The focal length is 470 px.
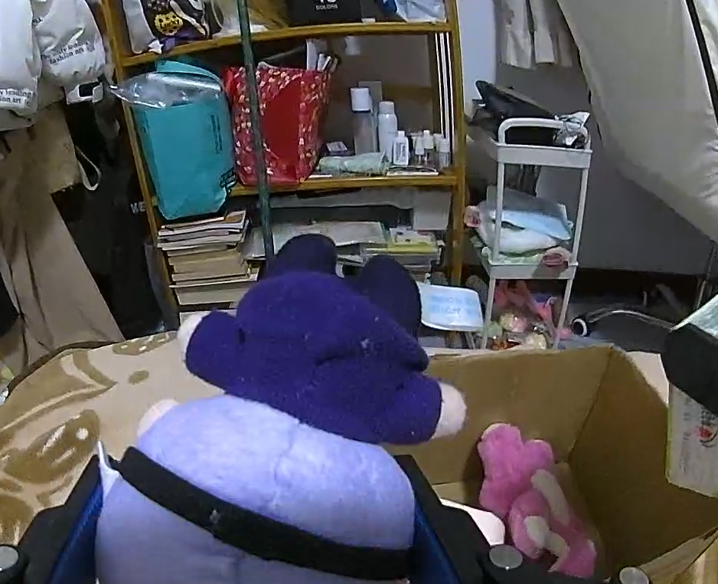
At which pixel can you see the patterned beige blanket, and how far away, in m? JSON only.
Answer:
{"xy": [14, 454], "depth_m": 0.321}

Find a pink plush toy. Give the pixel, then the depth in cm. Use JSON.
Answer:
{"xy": [535, 508], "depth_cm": 22.9}

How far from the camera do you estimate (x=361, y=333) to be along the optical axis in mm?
96

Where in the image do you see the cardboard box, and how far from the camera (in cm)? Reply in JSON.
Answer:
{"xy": [634, 447], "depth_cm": 24.6}

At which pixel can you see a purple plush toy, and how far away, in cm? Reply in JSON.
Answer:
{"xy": [259, 531], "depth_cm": 7.3}

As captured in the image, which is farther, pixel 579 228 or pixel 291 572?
pixel 579 228

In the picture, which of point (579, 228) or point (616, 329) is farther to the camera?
point (616, 329)

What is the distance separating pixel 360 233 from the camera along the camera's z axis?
106.4 centimetres

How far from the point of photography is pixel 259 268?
3.423ft

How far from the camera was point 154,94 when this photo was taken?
2.612 feet

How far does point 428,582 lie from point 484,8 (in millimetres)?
1279

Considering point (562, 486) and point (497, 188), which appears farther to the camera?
point (497, 188)

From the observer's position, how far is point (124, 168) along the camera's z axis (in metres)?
1.004

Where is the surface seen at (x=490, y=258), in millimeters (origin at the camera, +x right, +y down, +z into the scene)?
(260, -68, 906)

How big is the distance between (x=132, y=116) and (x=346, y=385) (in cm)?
93.3

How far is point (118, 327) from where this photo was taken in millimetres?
990

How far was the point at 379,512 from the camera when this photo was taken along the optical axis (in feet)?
0.278

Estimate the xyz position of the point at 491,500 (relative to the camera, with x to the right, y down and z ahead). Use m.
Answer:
(0.084, 0.119, 0.253)

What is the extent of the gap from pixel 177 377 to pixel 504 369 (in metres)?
0.306

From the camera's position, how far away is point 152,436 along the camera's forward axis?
8.3 cm

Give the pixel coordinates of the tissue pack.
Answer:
[698,441]

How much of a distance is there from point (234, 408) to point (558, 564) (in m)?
0.214
